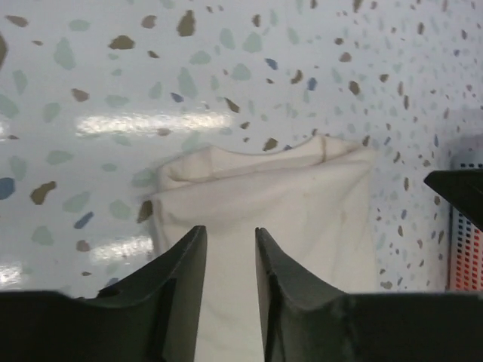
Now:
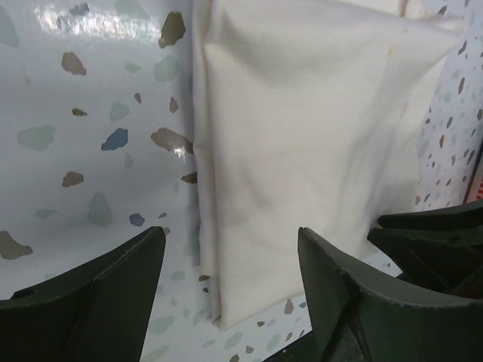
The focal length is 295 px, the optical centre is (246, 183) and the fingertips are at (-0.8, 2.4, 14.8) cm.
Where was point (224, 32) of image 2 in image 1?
[169, 217]
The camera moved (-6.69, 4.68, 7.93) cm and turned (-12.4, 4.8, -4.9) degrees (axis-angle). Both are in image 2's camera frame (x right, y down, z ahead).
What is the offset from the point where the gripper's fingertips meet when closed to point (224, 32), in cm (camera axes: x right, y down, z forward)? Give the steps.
In image 1: (169, 217)
Lens distortion: small
With the camera's turn undone = (169, 217) rotated by (12.4, -4.8, 4.9) degrees = (142, 145)
Shift in y = 145 - 32 = 113 px
Pixels from centre = 145 - 183 = -38 px
Depth = (focal length * move down - pixels from centre * move ahead) / shift = (295 * 4.68 - (-38) * 7.93) / 113 = (1380.6 - (-301.34)) / 113 = 1681.94 / 113 = 14.9 cm
Right of the camera = (x - centre x) * depth / focal length = (224 - 246) * 14.9 / 295 = -1.1 cm
Down from the camera = (y - centre y) * depth / focal length = (32 - 183) * 14.9 / 295 = -7.6 cm
Offset = (right, down, depth) - fingertips = (-1.1, -7.6, 14.9) - (-0.8, 2.4, 14.8) = (-0.3, -10.0, 0.1) cm
Between the fingers? no
